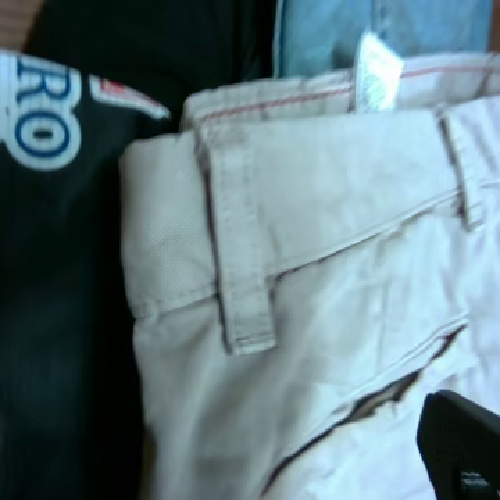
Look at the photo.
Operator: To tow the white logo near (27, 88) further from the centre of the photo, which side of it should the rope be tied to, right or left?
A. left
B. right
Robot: A
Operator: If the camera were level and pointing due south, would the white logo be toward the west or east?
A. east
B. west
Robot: A
